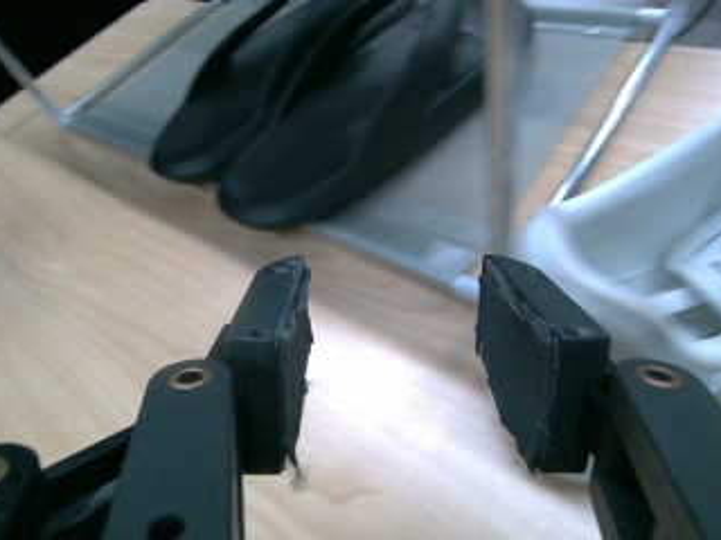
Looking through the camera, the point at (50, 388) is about 28.9 cm away.
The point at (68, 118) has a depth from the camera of 47.4 cm.
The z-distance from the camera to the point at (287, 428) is 7.6 cm.
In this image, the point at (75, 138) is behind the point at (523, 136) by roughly 15.3 cm.
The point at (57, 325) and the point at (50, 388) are 4.8 cm apart.
